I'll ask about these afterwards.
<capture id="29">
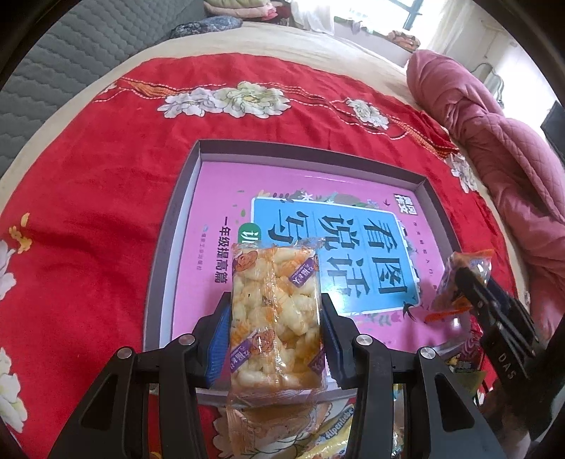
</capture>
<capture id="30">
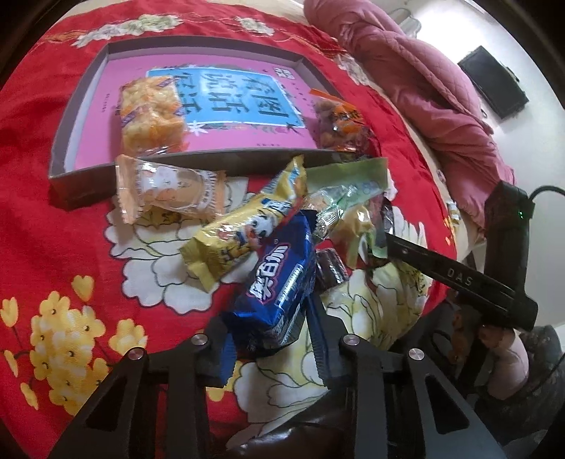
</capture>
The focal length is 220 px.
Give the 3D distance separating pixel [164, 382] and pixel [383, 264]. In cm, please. About 20 cm.
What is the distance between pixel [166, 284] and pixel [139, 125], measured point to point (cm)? About 10 cm.
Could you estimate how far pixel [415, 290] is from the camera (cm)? About 22 cm.
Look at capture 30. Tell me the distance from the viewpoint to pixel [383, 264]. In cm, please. About 19 cm.
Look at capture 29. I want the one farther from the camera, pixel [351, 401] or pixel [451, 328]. Pixel [451, 328].
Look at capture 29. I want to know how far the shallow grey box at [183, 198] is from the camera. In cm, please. About 18 cm.
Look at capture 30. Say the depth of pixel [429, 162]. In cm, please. About 44 cm.
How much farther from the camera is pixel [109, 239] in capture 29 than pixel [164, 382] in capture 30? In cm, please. 9 cm.
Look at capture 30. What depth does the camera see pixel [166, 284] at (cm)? About 11 cm.
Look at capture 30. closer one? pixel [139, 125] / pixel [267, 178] Pixel [139, 125].
